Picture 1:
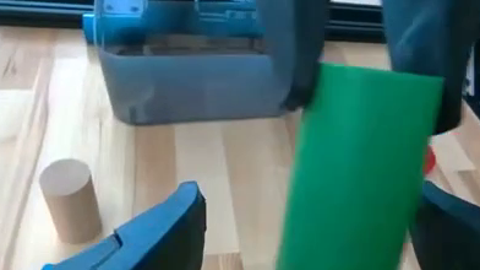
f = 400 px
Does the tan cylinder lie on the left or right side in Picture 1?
Left.
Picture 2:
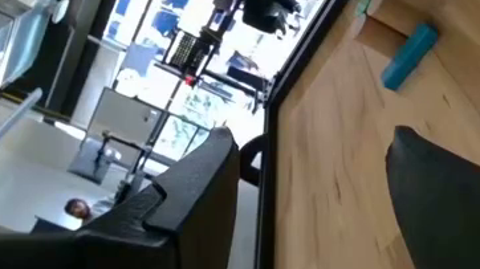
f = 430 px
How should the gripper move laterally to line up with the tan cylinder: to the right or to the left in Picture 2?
Right.
